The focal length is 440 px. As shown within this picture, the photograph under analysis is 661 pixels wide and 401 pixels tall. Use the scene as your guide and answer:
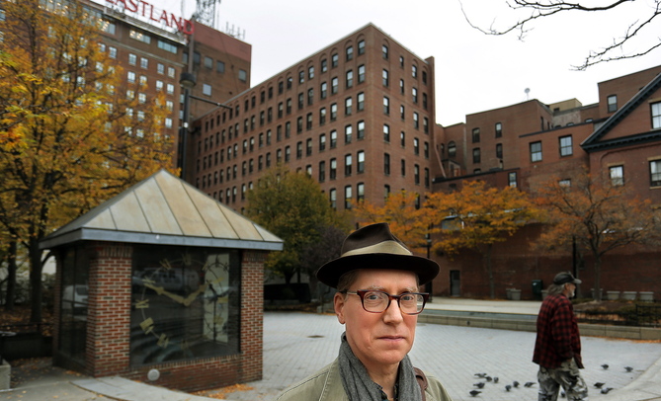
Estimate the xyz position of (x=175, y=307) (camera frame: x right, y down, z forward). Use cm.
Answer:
(-321, 223, 921)

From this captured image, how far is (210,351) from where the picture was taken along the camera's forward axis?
9.60 m

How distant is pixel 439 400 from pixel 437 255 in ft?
136

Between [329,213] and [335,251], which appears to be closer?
[335,251]

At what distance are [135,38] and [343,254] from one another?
74660mm

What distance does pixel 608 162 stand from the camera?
33946 mm

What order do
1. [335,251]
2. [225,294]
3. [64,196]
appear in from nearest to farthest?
[225,294]
[64,196]
[335,251]

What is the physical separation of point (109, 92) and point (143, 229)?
8.59 meters

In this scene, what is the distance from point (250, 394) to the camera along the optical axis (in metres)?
9.00

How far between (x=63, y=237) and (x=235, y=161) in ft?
179

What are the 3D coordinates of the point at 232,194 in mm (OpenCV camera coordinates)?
(-13558, -851, 62109)

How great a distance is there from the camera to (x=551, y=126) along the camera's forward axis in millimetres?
60666

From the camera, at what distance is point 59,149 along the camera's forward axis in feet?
42.5

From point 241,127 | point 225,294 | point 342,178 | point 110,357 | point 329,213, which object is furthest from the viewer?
point 241,127

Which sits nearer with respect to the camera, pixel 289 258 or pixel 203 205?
pixel 203 205

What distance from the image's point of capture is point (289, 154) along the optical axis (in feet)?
176

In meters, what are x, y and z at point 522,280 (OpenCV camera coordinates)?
(16.35, 6.79, 37.32)

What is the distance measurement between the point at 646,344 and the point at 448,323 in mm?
8198

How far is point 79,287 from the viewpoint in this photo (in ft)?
30.6

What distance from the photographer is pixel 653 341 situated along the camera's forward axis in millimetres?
15061

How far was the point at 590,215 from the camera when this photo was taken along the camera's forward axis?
25665 mm

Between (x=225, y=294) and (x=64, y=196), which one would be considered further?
(x=64, y=196)

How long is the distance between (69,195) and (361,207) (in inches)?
1173
